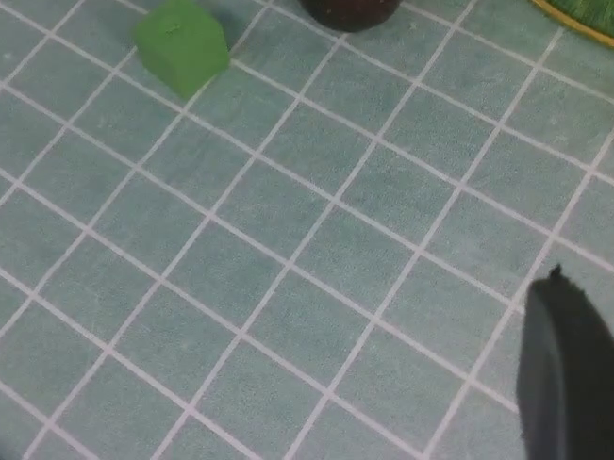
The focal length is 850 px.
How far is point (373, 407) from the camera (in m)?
0.373
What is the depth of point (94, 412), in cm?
38.2
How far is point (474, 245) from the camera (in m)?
0.404
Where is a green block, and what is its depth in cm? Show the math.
Location: (178, 32)
Endpoints: (153, 10), (210, 79)
Apparent size = sqrt((210 - 153)^2 + (79 - 10)^2) = 89 px
Real size ≈ 4.6 cm
Distance from the camera = focal length * real size / apparent size = 850 * 4.6 / 89 = 43.9 cm
